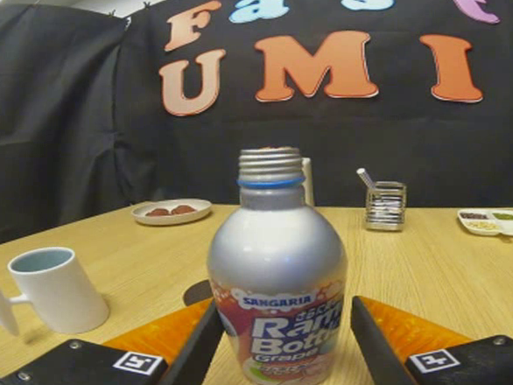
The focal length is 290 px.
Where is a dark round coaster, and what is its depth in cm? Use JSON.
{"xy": [196, 290], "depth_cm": 33.1}
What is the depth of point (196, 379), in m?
0.096
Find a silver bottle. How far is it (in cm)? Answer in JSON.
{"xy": [277, 262], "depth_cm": 11.8}
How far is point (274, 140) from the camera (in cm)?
88.8
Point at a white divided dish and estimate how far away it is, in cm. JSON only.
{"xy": [496, 221], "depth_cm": 49.0}
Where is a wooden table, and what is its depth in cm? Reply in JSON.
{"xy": [498, 289], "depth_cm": 26.1}
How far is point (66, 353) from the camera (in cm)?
6.8
